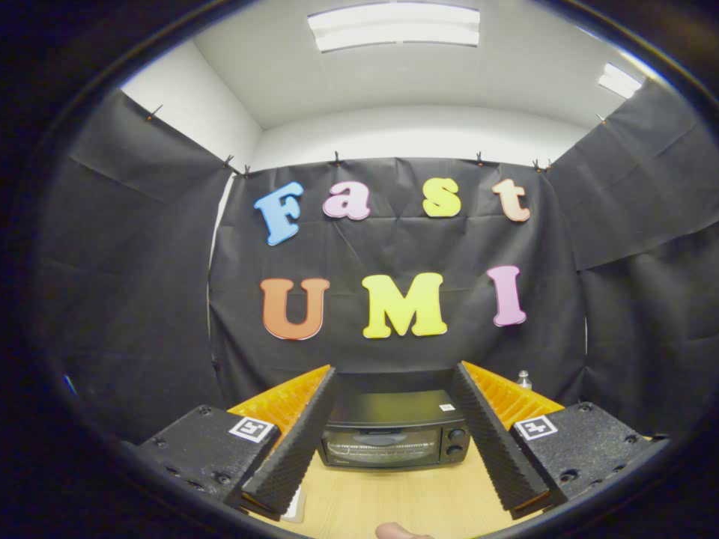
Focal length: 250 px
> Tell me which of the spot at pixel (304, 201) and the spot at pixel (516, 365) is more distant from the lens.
The spot at pixel (304, 201).
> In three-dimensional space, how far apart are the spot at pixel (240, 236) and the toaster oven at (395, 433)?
1.26 m.
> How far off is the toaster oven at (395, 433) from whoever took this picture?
0.40 m.
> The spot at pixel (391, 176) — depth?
1.34 m.
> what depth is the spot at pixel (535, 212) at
1.10 m.
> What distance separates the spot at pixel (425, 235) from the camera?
1.17 m.
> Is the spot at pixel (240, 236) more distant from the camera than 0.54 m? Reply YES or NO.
YES.
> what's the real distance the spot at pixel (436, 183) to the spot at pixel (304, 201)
0.76 m.
